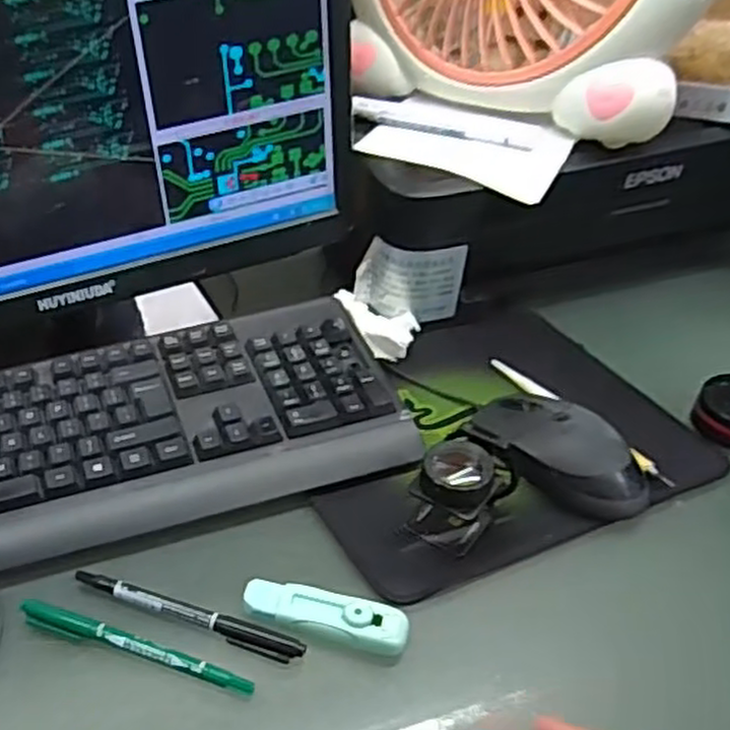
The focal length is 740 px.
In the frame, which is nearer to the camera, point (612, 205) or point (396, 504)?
point (396, 504)

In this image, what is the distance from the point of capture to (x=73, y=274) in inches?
20.01

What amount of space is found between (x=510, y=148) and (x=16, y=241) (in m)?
0.61

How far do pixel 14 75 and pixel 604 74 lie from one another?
1.241 ft

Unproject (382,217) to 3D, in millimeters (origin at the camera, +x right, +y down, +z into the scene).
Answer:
(4, -102, 576)

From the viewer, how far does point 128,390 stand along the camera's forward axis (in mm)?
487

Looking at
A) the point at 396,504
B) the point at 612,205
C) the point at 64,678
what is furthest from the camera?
the point at 612,205

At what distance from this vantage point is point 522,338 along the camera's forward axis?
615mm

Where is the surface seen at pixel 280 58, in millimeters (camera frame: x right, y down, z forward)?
(-63, -198, 525)

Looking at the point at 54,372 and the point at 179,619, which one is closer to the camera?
the point at 179,619

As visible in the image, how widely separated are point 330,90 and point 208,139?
0.09 meters

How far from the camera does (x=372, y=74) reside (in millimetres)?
634

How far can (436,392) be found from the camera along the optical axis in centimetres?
56.8

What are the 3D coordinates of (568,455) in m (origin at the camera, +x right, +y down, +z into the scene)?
(0.114, 0.059, 0.478)

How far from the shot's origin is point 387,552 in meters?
0.44

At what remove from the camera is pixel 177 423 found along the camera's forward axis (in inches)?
18.60

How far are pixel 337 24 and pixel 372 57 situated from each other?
0.10 metres

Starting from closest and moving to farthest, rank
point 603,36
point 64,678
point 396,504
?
point 64,678
point 396,504
point 603,36

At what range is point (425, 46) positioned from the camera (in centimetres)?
61.2

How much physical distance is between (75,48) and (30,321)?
0.23 meters

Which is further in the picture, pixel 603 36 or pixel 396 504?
pixel 603 36

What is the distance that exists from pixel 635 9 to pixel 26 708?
0.55 metres

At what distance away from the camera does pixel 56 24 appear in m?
0.45
